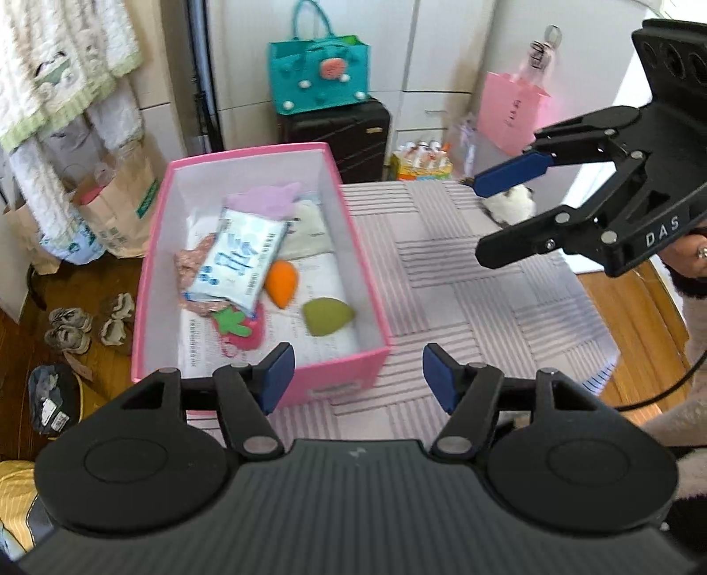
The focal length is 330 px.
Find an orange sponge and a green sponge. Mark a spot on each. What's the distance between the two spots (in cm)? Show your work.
Orange sponge: pixel (283, 283), depth ≈ 34.4 cm
Green sponge: pixel (327, 315), depth ≈ 32.8 cm
Offset in the image plane ≈ 5.8 cm
Depth offset = 34.4 - 32.8 = 1.6 cm
Distance = √(offset in the image plane² + depth offset²) = √(5.8² + 1.6²) = 6.0 cm
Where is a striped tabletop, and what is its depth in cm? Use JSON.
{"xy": [464, 283], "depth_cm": 40.7}
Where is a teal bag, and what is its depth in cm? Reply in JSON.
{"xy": [321, 73], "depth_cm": 77.6}
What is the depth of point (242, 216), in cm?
35.0
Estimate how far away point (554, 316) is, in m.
0.387
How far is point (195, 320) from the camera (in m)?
0.334
